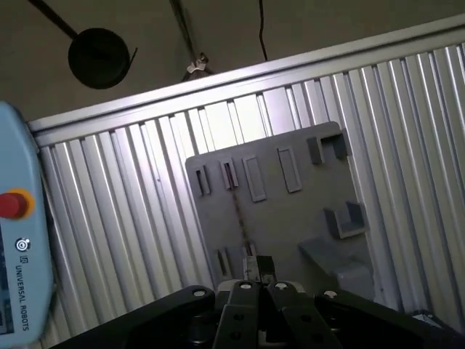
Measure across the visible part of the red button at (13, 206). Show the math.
Actual size ≈ 2.9 cm
Edge pixels: (13, 193), (13, 218)
Size in the image = 218 − 193 = 25 px
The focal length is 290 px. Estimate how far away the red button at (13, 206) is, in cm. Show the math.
Depth = focal length × actual size ÷ size in the image = 290 × 2.9 ÷ 25 = 33.6 cm
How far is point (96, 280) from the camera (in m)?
0.372
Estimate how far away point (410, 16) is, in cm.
118.5
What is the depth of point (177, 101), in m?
0.371
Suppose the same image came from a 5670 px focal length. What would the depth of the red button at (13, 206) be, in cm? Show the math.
Depth = focal length × actual size ÷ size in the image = 5670 × 2.9 ÷ 25 = 657.7 cm
